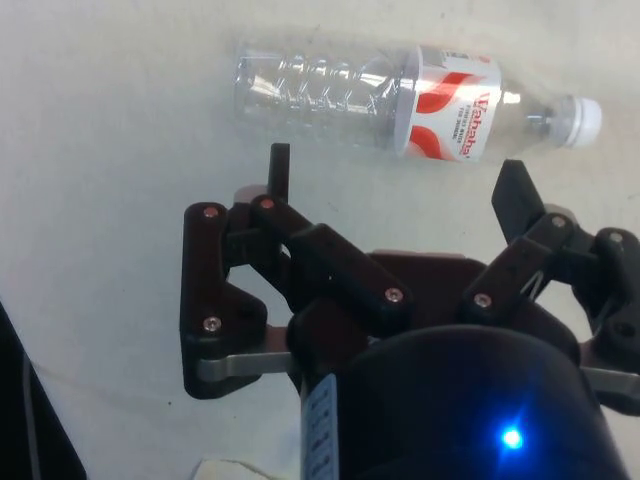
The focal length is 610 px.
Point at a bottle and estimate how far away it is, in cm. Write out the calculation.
Position in the image: (430, 102)
Edge pixels: (235, 80), (600, 121)
Apparent size = sqrt((600 - 235)^2 + (121 - 80)^2) = 367 px
Physical size: about 22.4 cm
Depth = focal length * physical size / apparent size = 610 * 22.4 / 367 = 37.2 cm
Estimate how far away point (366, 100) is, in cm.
39.0
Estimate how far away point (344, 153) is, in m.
0.44
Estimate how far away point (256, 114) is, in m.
0.43
